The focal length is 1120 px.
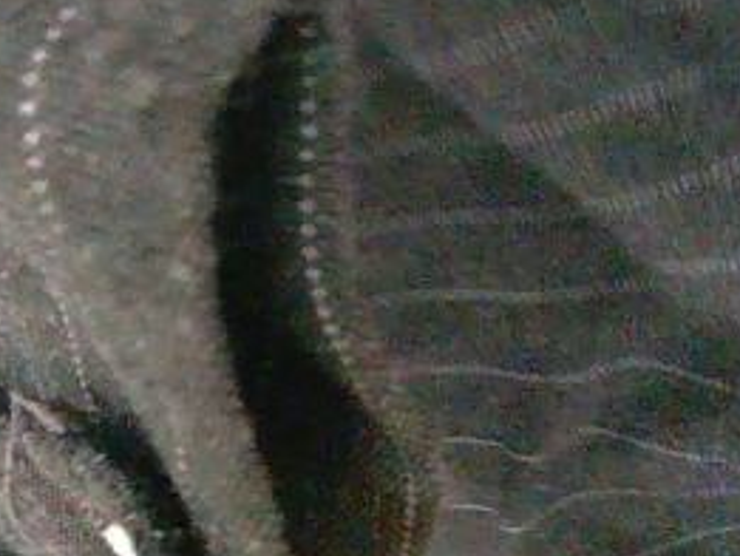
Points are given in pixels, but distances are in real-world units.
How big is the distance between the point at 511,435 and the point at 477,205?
0.038 metres

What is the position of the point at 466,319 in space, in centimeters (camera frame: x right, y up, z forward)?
(1.5, -0.6, 17.4)

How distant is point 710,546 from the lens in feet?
0.589

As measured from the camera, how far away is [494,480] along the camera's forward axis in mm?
182

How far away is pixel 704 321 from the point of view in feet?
0.552

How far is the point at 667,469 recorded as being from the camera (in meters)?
0.177

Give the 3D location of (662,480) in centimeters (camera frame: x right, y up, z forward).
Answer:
(4.5, -3.2, 17.7)

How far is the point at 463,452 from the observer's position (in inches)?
7.14

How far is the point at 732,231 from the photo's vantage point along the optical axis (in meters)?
0.164

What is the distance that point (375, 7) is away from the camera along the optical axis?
16.2 centimetres

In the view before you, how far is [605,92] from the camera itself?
0.161m

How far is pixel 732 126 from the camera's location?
15.9 cm

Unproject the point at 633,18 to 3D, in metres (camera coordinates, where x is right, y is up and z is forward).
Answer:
(0.036, 0.036, 0.157)

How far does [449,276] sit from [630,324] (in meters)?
0.028
